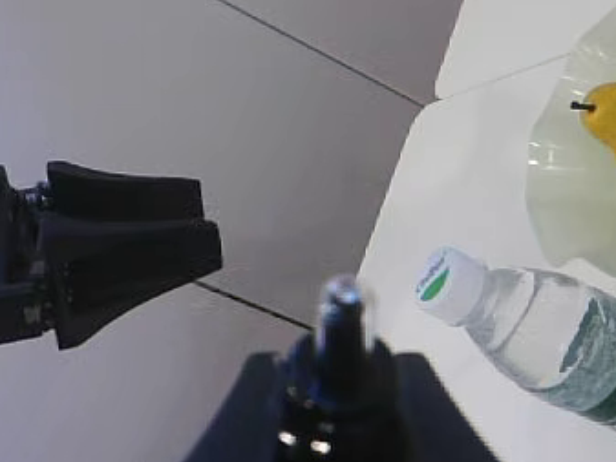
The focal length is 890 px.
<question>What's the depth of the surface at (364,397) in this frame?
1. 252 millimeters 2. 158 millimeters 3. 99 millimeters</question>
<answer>3</answer>
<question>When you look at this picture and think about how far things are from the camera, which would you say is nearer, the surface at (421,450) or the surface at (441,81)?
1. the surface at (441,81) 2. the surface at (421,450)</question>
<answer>2</answer>
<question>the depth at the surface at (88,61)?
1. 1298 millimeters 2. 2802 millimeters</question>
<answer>1</answer>
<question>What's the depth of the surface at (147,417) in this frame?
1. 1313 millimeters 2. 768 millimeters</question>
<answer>1</answer>
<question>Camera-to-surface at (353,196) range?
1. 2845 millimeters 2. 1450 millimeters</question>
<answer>2</answer>
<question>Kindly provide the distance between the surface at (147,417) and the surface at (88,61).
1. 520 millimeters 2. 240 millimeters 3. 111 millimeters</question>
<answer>1</answer>
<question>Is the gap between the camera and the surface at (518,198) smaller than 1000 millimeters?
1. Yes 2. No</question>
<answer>1</answer>
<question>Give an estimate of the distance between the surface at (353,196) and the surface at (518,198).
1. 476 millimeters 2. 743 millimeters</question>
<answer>2</answer>
